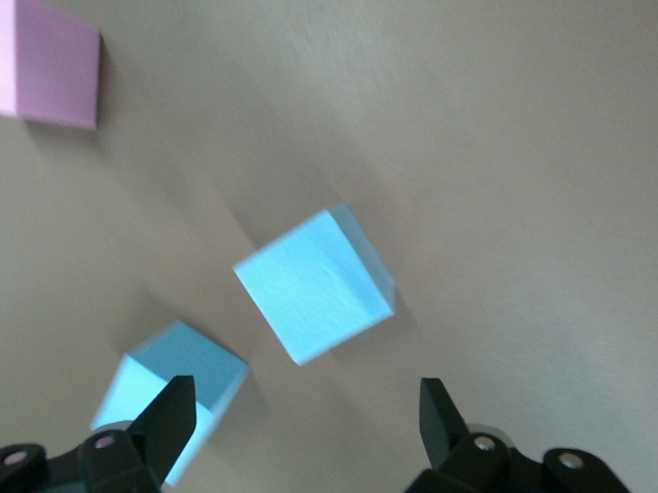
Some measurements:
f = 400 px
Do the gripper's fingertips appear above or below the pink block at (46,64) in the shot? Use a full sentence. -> The gripper's fingertips appear below the pink block at (46,64) in the shot.
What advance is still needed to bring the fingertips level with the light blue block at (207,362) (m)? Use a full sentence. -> Along where the gripper points, the separation between its tips and the light blue block at (207,362) is 0.098m.
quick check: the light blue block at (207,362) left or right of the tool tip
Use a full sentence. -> Horizontally, the light blue block at (207,362) is offset from the gripper to the left.
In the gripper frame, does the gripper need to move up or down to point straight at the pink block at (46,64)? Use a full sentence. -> For pointing at the pink block at (46,64), the required vertical shift in gripper coordinates is up.
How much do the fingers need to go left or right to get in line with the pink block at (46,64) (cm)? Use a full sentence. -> The left/right gap between the gripper fingers and the pink block at (46,64) measures 15.4cm left.
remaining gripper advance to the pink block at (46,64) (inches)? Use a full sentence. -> Ignoring sideways offset, the pink block at (46,64) is ahead of the fingertips along the approach axis by 3.0in.
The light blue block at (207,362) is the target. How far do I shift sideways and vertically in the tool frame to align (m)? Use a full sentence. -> The sideways and vertical offset from the gripper's axis to the light blue block at (207,362) is 0.073m left and 0.020m down.
